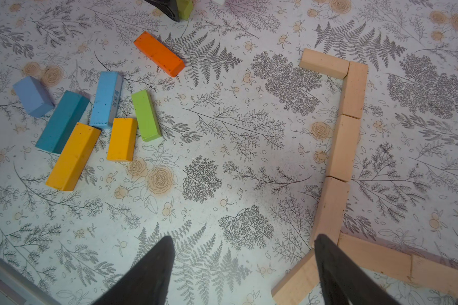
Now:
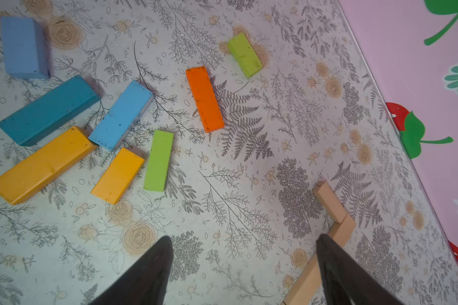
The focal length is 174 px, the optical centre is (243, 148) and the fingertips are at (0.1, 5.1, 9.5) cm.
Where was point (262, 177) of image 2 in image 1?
[241, 82]
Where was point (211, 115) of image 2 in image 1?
[168, 60]
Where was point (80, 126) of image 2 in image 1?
[84, 125]
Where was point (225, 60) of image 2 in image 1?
[162, 19]
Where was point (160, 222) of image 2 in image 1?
[171, 161]
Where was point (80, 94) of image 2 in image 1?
[72, 100]
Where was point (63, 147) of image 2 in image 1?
[76, 139]
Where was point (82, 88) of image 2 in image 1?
[72, 96]
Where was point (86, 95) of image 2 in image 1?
[76, 99]
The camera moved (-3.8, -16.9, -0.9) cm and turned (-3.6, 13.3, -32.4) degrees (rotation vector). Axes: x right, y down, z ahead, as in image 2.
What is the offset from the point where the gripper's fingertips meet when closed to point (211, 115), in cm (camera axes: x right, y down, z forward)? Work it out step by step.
Same point in image 1: (168, 60)
Lens distortion: small
Corrected for the turn = (168, 60) rotated by (3.6, -13.3, 32.4) degrees = (187, -6)
Disparity in y = -6 - 115 = -121 px
Pixels from centre = -6 - 148 = -154 px
Depth = (focal length * move down - pixels from centre * move ahead) / disparity = (174 * (-16.9) - (-154) * (-0.9)) / (-121) = (-2940.6 - 138.6) / (-121) = -3079.2 / (-121) = 25.4 cm
Right of the camera: about -4.7 cm
Down from the camera: about -4.5 cm
From the fingertips = (right, down, depth) - fingertips = (-4.7, -4.5, 25.4) - (0.1, 5.1, 9.5) = (-4.8, -9.6, 15.9) cm
Would closing now pinch that exact spot? no
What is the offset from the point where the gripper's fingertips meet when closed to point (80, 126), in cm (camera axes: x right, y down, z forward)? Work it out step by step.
Same point in image 1: (84, 125)
Lens distortion: small
Corrected for the turn = (84, 125) rotated by (3.6, -13.3, 32.4) degrees = (41, -16)
Disparity in y = -16 - 126 = -142 px
Pixels from centre = -16 - 148 = -164 px
Depth = (focal length * move down - pixels from centre * move ahead) / disparity = (174 * (-16.9) - (-164) * (-0.9)) / (-142) = (-2940.6 - 147.6) / (-142) = -3088.2 / (-142) = 21.7 cm
Right of the camera: about -20.4 cm
Down from the camera: about -2.6 cm
From the fingertips = (right, down, depth) - fingertips = (-20.4, -2.6, 21.7) - (0.1, 5.1, 9.5) = (-20.5, -7.7, 12.2) cm
Would closing now pinch that exact spot? no
